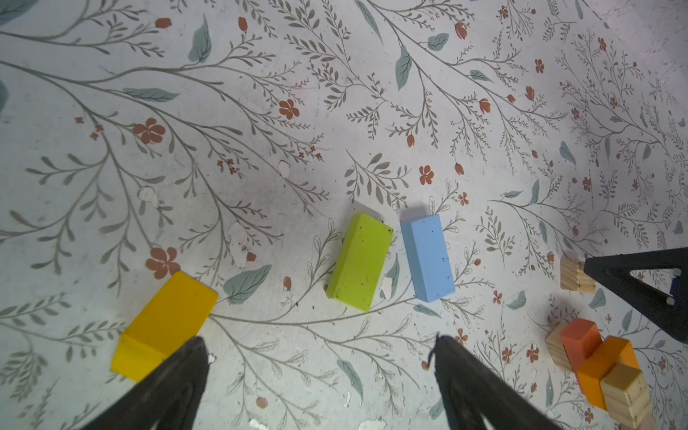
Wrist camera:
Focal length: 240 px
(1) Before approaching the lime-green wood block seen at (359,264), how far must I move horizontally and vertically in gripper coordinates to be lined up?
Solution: Right by 1.0 inches / down by 0.8 inches
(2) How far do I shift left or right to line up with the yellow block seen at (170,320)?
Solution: Left by 3.2 inches
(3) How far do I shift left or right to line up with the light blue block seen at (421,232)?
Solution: Right by 3.1 inches
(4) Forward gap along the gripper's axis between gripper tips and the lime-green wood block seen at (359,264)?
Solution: 3.0 inches
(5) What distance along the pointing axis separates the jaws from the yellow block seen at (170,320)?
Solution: 1.2 inches
